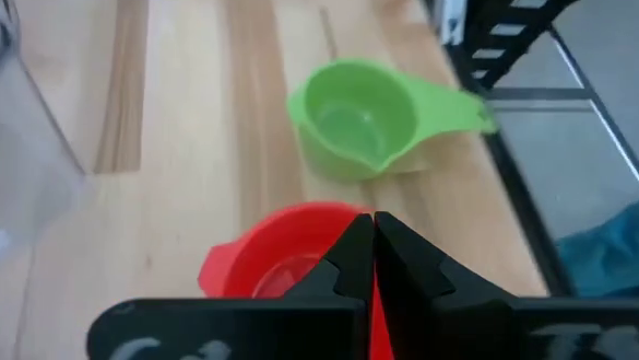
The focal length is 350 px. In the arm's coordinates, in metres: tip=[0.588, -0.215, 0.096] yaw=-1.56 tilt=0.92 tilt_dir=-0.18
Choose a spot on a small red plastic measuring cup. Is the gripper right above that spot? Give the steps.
Small red plastic measuring cup: at (273, 260)
Where the gripper would land: (317, 293)
Offset right in the picture ≈ -0.026 m
Offset up in the picture ≈ 0.006 m
Picture right, in the arm's axes = (cos(yaw), sin(yaw)) = (cos(-1.56), sin(-1.56)) = (0.011, -1.000)
Picture up, in the arm's axes = (-sin(yaw), cos(yaw)) = (1.000, 0.011)
Move = offset right × picture right + offset up × picture up = -0.026 × (0.011, -1.000) + 0.006 × (1.000, 0.011) = (0.006, 0.026) m
Goal = tip + move = (0.588, -0.215) + (0.006, 0.026) = (0.594, -0.189) m
Distance to move = √(0.006² + 0.026²) = 0.027 m
Lined up (within 0.02 m)? 0.027 ≥ 0.02, so no
